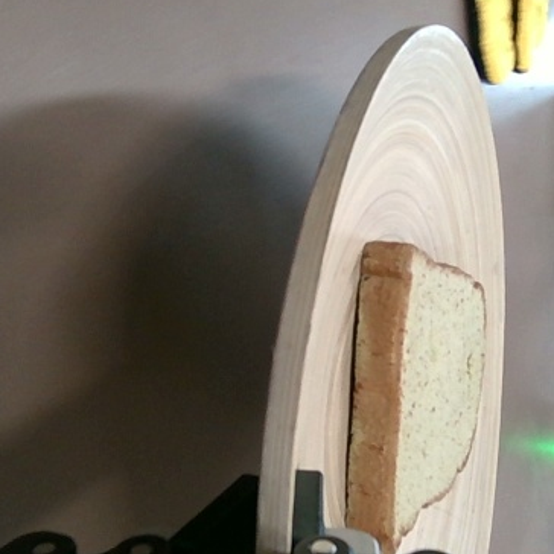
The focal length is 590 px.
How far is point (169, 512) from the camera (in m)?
0.235
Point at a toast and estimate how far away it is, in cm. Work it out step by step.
Pixel: (428, 375)
Opposite edges: (409, 531), (423, 251)
Span in the image = √((423 - 409)² + (531 - 251)²) = 280 px
True span ≈ 11.2 cm
Depth = focal length × true span / span in the image = 590 × 11.2 / 280 = 23.6 cm
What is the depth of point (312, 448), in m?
0.190
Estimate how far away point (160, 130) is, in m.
0.224
